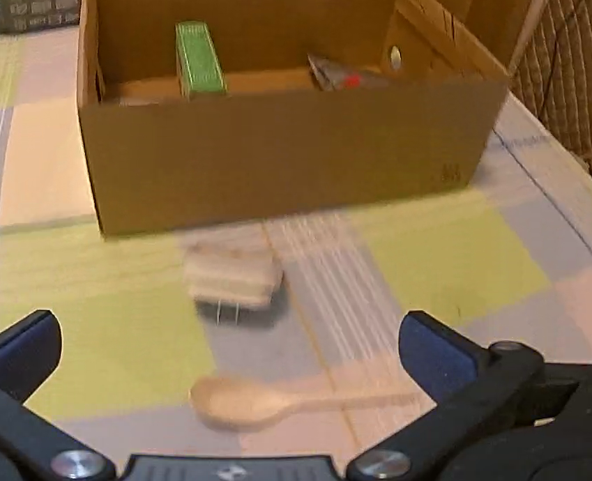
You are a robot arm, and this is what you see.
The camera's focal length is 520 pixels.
Which is closer: the point at x=503, y=33, the point at x=201, y=192?
Answer: the point at x=201, y=192
distance camera the point at x=157, y=449
Answer: 29.4 cm
Along the camera's viewing axis, how much farther is the point at x=487, y=149 than the point at x=50, y=219?
Answer: 14.2 cm
How far into the scene is the point at x=328, y=436, counting from the camera?
Answer: 31.7 cm
how far away is the point at x=556, y=127 from the point at x=201, y=192
Answer: 89.2 cm
what depth is the point at x=556, y=127 at
Answer: 98.8 cm
Compute the norm of the vector from the point at x=487, y=149 to the point at x=328, y=436.
Answer: 36.3 cm
Straight-line distance, the point at x=503, y=33 to the point at x=50, y=219?
Answer: 108.2 cm
